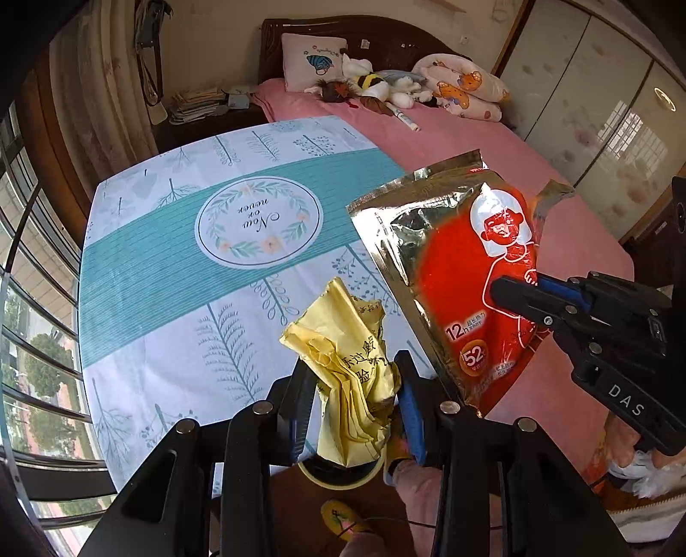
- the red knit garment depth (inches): Not visible
- proximity winner the spot at pixel column 500, row 291 vs the spot at pixel column 274, row 399: spot at pixel column 274, row 399
- straight-line distance the spot at pixel column 163, row 384 to the spot at pixel column 347, row 319 (inches): 11
- farther item, the desk at column 141, row 265 vs the spot at pixel column 576, row 349: desk at column 141, row 265
- farther from camera (the spot at pixel column 209, row 296 vs the crumpled yellow wrapper): spot at pixel column 209, row 296
